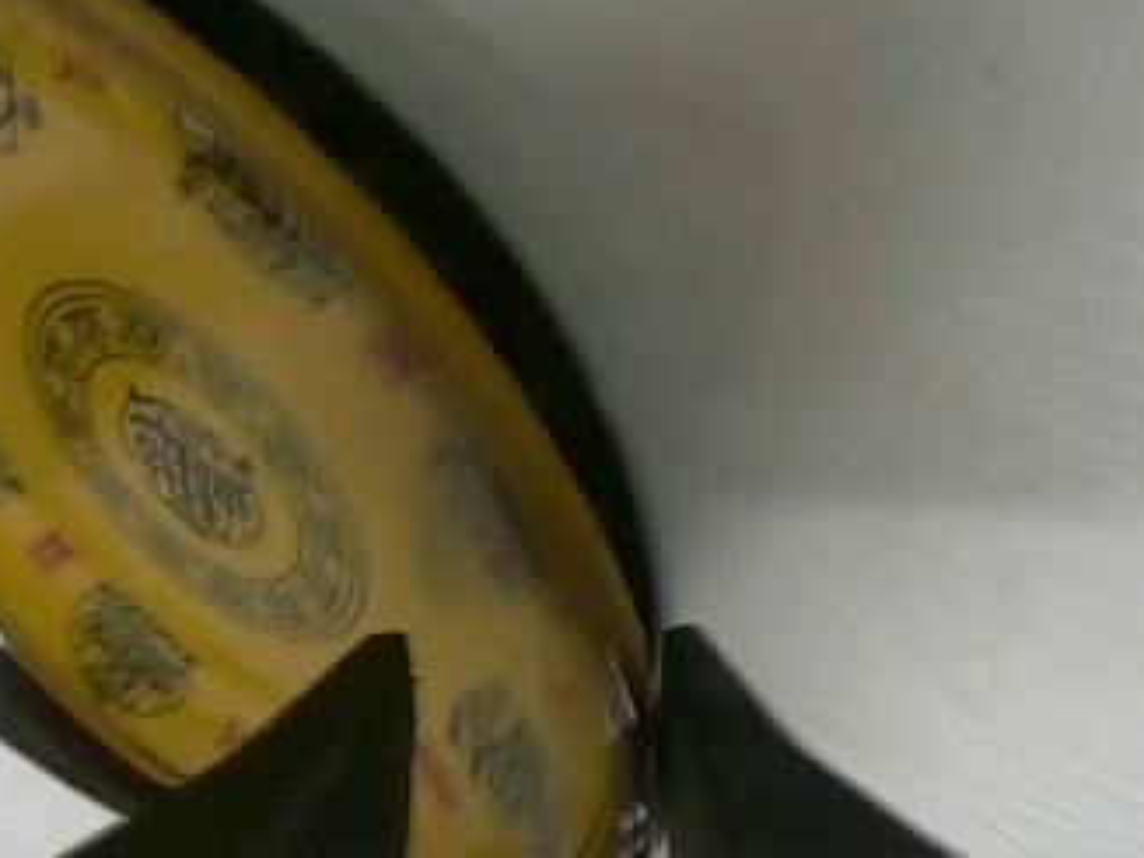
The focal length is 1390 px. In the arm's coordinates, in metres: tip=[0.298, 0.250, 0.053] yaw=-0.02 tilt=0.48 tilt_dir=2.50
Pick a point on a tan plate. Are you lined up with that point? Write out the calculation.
Tan plate: at (124, 411)
Spot straight below the gripper: (549, 634)
Gap right in the picture: about -0.059 m
Gap up in the picture: about 0.012 m
Picture right, in the arm's axes = (cos(yaw), sin(yaw)) = (cos(-0.02), sin(-0.02)) = (1.000, -0.020)
Picture up, in the arm's axes = (-sin(yaw), cos(yaw)) = (0.020, 1.000)
Move = gap right * picture right + gap up * picture up = -0.059 * (1.000, -0.020) + 0.012 * (0.020, 1.000) = (-0.059, 0.013) m
Target = tip + move = (0.298, 0.250) + (-0.059, 0.013) = (0.239, 0.263) m
Length of the move = sqrt((-0.059)^2 + 0.013^2) = 0.060 m
Lined up (within 0.02 m)? 0.060 >= 0.02, so no
